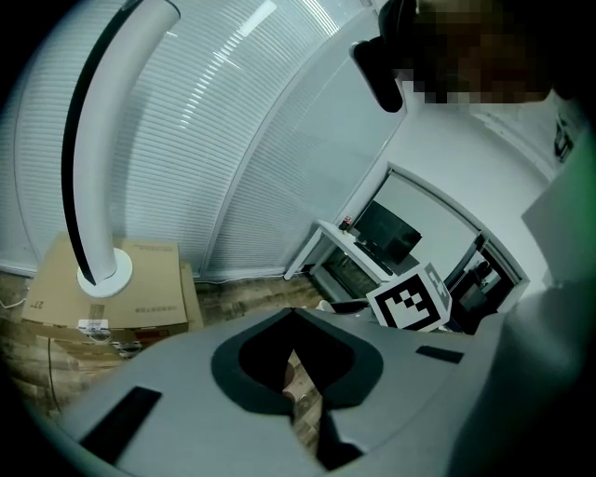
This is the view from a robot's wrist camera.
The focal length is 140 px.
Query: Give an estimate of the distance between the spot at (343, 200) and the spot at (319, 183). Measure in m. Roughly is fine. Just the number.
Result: 0.45
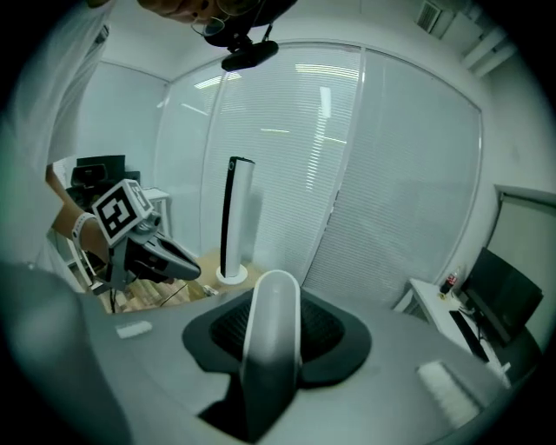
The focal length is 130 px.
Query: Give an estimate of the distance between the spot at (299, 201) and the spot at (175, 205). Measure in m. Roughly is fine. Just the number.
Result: 1.49
